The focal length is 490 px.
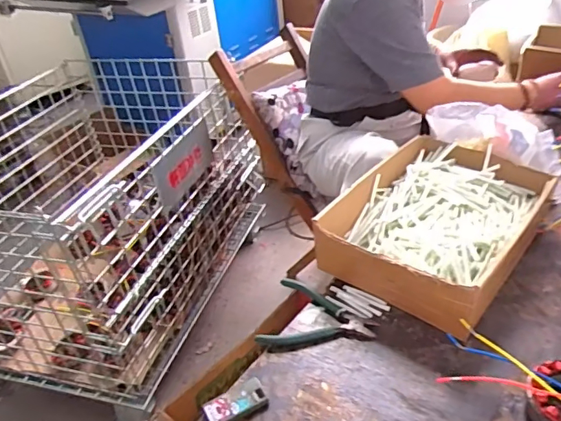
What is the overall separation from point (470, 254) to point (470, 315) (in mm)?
101

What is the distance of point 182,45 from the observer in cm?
187.9

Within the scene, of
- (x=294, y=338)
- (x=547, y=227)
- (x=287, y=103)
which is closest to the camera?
(x=294, y=338)

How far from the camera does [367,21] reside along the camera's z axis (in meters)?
0.96

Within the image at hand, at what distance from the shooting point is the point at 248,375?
1.907ft

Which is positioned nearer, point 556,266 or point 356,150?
point 556,266

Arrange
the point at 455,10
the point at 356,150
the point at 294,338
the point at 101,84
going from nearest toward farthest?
the point at 294,338, the point at 356,150, the point at 101,84, the point at 455,10

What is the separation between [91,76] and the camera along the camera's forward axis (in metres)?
1.65

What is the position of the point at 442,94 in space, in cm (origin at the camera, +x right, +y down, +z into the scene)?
(32.7, -23.3, 95.8)

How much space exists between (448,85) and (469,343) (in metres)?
0.56

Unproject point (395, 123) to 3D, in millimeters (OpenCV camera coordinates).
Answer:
(269, -204, 1122)

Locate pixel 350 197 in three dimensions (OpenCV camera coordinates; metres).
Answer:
(0.106, -0.020, 0.726)

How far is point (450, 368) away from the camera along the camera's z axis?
0.56m

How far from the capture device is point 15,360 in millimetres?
1188

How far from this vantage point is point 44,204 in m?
1.54

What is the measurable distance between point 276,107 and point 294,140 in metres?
0.10

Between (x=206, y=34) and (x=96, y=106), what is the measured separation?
1.838 feet

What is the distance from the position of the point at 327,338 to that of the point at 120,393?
2.255 feet

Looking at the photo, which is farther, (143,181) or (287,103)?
(287,103)

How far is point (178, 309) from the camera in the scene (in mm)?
1219

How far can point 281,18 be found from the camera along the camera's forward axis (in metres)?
2.34

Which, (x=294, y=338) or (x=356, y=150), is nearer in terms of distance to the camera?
(x=294, y=338)

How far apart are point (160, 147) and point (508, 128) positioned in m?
0.69
